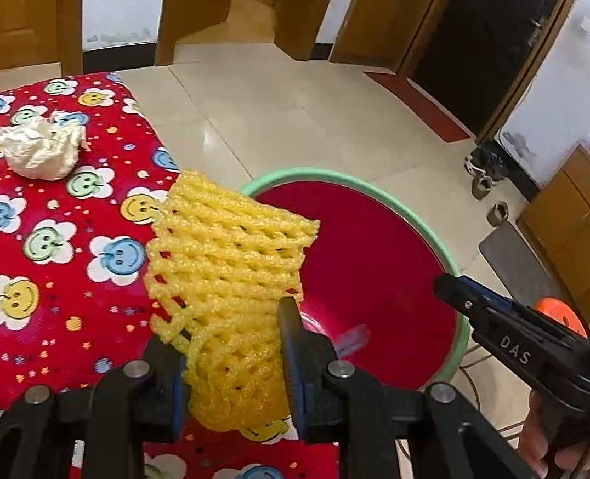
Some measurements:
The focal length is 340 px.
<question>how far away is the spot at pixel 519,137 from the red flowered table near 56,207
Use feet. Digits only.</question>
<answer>7.8</answer>
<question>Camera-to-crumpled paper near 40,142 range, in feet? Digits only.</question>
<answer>0.6</answer>
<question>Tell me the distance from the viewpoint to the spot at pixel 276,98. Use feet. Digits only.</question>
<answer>4.8</answer>
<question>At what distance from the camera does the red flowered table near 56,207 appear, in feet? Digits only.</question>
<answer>0.6</answer>
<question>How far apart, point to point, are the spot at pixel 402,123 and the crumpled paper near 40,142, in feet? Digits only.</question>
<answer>6.2</answer>
